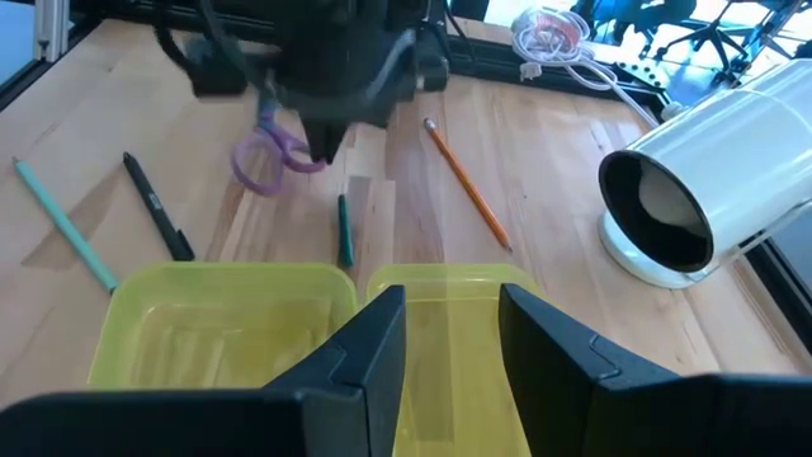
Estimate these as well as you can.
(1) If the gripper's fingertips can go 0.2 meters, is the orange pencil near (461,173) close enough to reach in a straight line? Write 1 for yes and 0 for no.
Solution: 0
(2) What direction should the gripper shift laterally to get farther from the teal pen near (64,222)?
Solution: right
